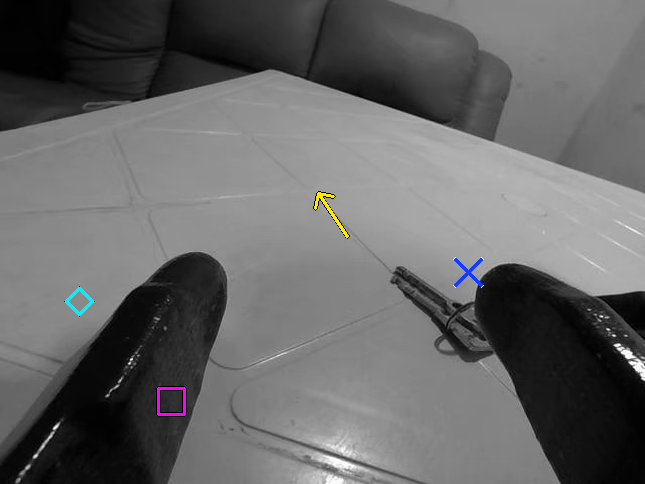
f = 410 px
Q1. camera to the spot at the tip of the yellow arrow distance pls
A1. 30.5 cm

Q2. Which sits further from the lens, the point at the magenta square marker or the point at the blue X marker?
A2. the point at the blue X marker

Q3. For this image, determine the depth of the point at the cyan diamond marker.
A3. 14.7 cm

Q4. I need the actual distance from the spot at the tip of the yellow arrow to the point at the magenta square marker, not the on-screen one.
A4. 24.3 cm

